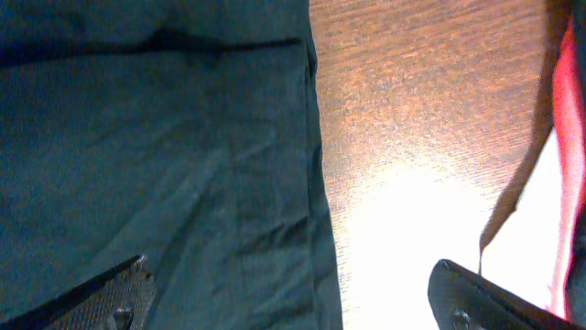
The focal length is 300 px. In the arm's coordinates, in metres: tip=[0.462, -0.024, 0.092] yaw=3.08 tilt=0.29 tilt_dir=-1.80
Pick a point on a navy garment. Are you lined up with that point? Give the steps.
Navy garment: at (161, 140)
Spot straight below the gripper: (283, 193)
Gap right in the image ≈ -0.077 m
Gap up in the image ≈ 0.034 m
Image right, in the arm's axes = (cos(yaw), sin(yaw)) = (cos(3.08), sin(3.08)) = (-0.998, 0.062)
Image up, in the arm's axes = (-sin(yaw), cos(yaw)) = (-0.062, -0.998)
Move = gap right × image right + gap up × image up = -0.077 × (-0.998, 0.062) + 0.034 × (-0.062, -0.998) = (0.075, -0.039) m
Goal = tip + move = (0.462, -0.024) + (0.075, -0.039) = (0.537, -0.063) m
Distance to move = √(0.075² + (-0.039)²) = 0.085 m
Lined up (within 0.02 m)? 0.085 ≥ 0.02, so no
